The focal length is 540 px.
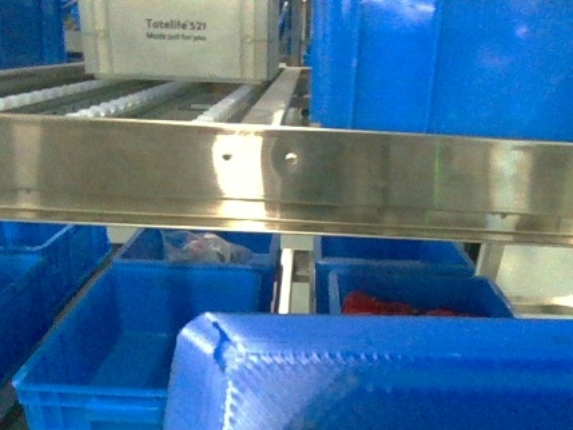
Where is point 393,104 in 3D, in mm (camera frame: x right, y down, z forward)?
(94, -96, 477)

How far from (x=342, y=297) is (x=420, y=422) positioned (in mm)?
1103

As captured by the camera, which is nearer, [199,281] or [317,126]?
[317,126]

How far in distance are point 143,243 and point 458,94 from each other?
99.4 cm

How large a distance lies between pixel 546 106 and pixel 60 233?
112.4 cm

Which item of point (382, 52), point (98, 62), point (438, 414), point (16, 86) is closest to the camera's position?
point (438, 414)

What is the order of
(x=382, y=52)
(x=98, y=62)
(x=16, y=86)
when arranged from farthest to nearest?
1. (x=98, y=62)
2. (x=16, y=86)
3. (x=382, y=52)

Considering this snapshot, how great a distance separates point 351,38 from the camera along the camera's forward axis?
1.506ft

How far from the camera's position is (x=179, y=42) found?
43.72 inches

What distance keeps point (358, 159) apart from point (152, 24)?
0.77 meters

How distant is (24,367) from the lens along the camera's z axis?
2.554ft

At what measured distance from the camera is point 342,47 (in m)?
0.46

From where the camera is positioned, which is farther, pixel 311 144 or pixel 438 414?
pixel 311 144

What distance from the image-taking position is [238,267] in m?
1.11

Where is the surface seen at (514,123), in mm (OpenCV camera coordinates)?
(203, -81, 476)

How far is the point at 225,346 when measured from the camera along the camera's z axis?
2.71 inches

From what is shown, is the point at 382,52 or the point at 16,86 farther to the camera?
the point at 16,86

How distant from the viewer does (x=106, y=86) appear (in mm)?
1086

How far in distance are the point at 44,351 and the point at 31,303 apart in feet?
1.07

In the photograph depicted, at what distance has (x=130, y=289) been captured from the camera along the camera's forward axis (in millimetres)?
1148

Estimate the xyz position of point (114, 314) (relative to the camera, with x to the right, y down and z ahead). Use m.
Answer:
(-0.356, 0.208, 1.124)

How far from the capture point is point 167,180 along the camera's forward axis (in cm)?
50.0

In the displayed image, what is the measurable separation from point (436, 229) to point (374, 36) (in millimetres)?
181
